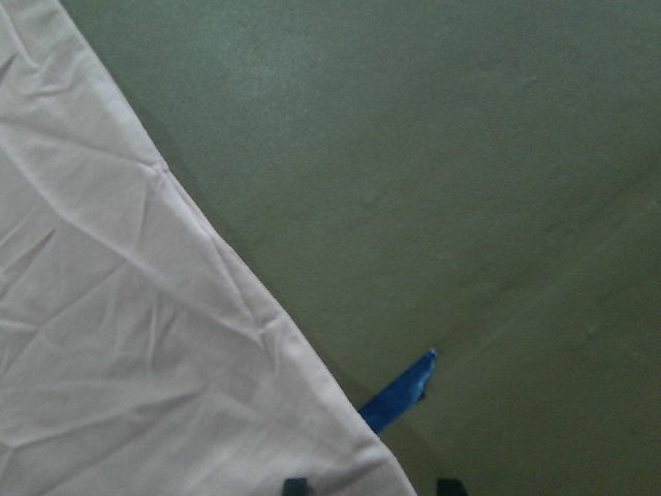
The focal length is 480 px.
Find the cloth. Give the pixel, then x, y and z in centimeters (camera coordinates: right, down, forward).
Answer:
(124, 362), at (-7.3, 4.1, 16.8)

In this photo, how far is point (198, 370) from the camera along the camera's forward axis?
6.51 inches

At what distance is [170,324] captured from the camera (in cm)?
16.9

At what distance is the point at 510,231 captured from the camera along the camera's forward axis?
0.167 m

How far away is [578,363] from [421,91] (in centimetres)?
11.0

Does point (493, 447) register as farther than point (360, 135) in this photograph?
No

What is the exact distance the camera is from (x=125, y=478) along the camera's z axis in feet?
0.531

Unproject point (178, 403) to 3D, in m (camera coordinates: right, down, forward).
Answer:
(-0.053, 0.054, 0.164)

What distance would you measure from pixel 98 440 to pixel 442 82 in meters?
0.177

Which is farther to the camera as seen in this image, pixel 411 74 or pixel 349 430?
pixel 411 74

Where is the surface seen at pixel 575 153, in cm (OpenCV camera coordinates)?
(8.7, -3.3, 17.0)

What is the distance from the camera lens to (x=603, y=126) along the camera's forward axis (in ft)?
0.561

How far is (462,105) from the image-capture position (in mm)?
176

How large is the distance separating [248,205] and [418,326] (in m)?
0.075

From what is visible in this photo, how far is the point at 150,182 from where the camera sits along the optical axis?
0.177 metres

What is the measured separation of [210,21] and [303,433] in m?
0.159

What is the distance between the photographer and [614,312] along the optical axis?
0.161 m
